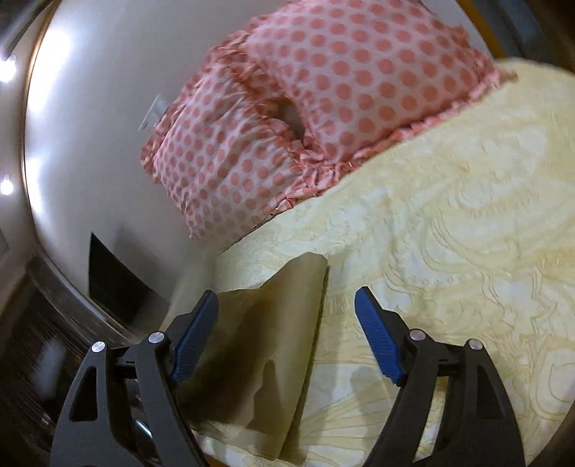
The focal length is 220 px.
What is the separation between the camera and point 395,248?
17.9 centimetres

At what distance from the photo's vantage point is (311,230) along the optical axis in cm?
32.3

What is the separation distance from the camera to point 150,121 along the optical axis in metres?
0.570

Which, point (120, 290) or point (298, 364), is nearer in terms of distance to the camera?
point (298, 364)

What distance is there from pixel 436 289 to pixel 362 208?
0.158 meters

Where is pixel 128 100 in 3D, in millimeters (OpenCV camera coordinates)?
(-566, -480, 529)

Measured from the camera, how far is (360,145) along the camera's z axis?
36.4 cm

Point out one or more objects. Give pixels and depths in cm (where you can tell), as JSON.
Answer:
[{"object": "yellow bedspread", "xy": [467, 252], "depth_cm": 11.8}, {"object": "pale wall", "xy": [101, 144]}, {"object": "pants", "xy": [273, 359]}]

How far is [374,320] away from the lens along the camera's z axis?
8.8 centimetres

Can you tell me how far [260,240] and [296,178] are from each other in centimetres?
15.2

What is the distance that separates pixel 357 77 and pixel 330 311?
0.356 meters

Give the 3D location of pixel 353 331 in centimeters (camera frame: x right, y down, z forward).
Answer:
(5.2, 7.5, 15.5)

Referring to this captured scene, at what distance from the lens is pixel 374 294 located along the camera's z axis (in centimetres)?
16.6

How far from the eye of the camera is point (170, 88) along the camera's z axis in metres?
0.500

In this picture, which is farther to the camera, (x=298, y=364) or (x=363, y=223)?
(x=363, y=223)

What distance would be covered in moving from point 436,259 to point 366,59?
334mm

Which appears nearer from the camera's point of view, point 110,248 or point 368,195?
point 368,195

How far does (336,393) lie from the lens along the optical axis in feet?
0.401
